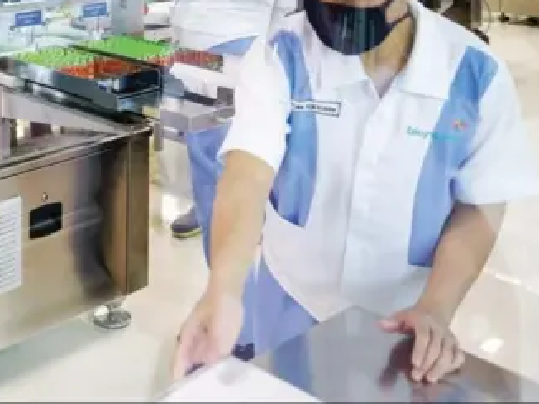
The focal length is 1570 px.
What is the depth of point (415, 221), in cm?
258.5
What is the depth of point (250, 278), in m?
2.687
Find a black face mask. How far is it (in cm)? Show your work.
Location: (349, 24)
Edge pixels: (308, 19), (407, 17)
Size in pixels = √((407 − 308)² + (19 − 17)²) = 99 px
Actual size ≈ 16.0 cm
Distance from the camera = focal length × actual size / size in pixels = 1570 × 16.0 / 99 = 253.7 cm
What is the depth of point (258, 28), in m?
2.723
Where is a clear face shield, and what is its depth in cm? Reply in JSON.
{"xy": [352, 5], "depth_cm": 251.9}
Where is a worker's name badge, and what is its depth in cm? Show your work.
Location: (318, 108)
Edge pixels: (293, 106), (339, 108)
Size in pixels = √((339 − 293)² + (108 − 106)²) = 46 px
Actual size ≈ 7.6 cm
Distance from the camera = focal length × actual size / size in pixels = 1570 × 7.6 / 46 = 259.4 cm
